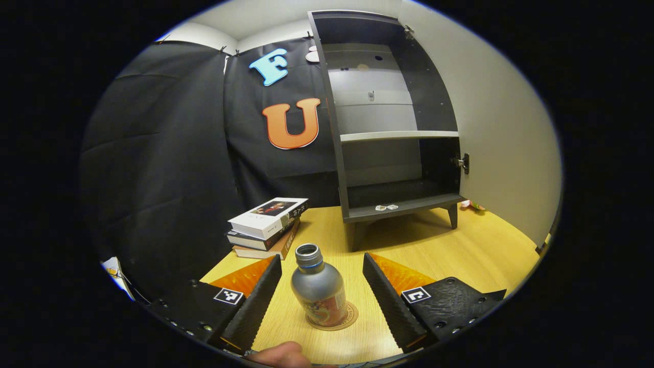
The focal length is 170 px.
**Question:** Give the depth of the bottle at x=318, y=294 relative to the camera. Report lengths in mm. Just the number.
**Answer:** 130

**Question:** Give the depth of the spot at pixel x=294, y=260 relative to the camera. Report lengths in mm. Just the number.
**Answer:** 415

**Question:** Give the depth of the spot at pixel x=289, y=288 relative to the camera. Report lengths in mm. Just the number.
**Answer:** 298

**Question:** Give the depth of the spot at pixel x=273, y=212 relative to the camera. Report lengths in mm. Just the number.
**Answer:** 486

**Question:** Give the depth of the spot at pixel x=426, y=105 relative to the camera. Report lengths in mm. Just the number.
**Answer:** 446

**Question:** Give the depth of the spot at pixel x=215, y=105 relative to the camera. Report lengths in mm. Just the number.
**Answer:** 663

